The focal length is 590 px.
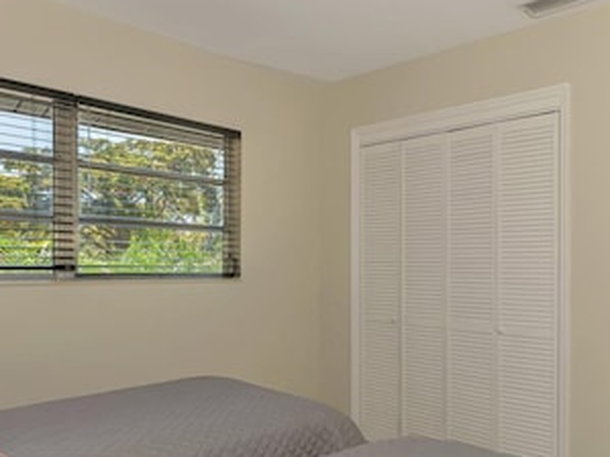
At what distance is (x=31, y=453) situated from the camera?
6.24 ft

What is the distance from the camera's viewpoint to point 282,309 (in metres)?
4.04

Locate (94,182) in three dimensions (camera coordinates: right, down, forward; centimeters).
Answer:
(-104, -22, 342)

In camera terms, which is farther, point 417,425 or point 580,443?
point 417,425

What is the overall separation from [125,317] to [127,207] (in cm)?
60

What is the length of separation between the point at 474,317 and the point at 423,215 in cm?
71

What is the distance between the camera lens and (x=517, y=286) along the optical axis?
2.98 metres

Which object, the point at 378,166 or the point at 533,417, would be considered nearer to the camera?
the point at 533,417

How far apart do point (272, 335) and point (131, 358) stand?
0.91 meters

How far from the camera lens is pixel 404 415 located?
140 inches

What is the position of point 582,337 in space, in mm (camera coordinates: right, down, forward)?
(1376, 541, 2678)

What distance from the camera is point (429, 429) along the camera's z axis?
11.2ft

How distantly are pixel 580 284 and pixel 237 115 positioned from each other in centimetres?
233

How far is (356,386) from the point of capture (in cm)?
390

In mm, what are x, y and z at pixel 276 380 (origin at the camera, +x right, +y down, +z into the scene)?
(-163, 1013, 3971)

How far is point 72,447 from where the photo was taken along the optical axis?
1950mm

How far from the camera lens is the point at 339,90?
4186 millimetres

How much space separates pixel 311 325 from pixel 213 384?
1430 mm

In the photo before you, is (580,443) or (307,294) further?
(307,294)

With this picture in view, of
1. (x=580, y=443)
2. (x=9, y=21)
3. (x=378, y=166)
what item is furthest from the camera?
(x=378, y=166)

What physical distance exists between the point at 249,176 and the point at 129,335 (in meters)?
1.20

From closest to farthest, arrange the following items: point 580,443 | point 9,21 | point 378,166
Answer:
point 580,443
point 9,21
point 378,166

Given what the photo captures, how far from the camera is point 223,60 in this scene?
387cm
